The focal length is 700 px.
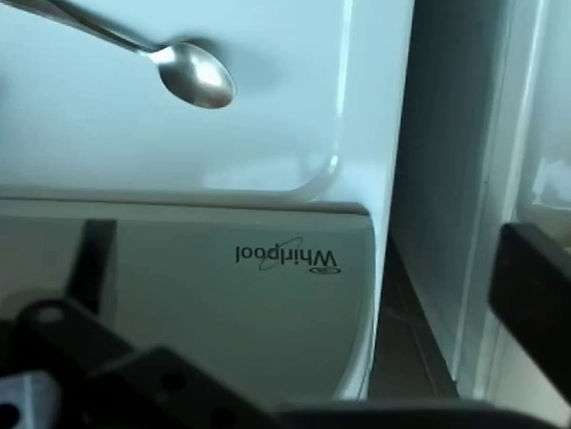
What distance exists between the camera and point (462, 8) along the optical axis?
510 mm

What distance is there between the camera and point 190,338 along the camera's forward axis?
40.3 cm

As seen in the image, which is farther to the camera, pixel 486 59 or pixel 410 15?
pixel 486 59

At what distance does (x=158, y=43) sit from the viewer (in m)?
0.425

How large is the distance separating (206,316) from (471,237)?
217 millimetres

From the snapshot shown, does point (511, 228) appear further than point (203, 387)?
Yes

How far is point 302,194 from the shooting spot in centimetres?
47.0

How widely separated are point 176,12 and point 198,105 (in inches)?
2.30

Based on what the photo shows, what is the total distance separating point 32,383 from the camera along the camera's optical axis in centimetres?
10.8

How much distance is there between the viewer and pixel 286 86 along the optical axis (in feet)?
1.438

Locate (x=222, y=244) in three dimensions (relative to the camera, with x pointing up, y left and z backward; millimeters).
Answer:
(-19, 40, -443)

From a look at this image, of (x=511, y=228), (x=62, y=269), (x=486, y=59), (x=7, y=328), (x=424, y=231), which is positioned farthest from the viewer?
(x=424, y=231)

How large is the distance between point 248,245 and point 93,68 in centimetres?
14.9

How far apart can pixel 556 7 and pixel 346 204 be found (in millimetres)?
169

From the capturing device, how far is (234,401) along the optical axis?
3.55 inches

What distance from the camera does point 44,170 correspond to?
1.496ft

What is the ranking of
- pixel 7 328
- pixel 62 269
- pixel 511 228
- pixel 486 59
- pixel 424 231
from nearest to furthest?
pixel 7 328 < pixel 511 228 < pixel 62 269 < pixel 486 59 < pixel 424 231

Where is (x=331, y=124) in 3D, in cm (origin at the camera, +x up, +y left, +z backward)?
(5.7, -2.8, -45.0)

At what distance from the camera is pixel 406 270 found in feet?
2.119

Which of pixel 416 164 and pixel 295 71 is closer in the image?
pixel 295 71

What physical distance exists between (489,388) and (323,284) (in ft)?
0.572

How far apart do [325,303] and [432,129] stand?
0.214 m

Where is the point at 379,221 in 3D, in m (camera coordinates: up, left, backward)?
(-0.004, -0.059, -0.477)
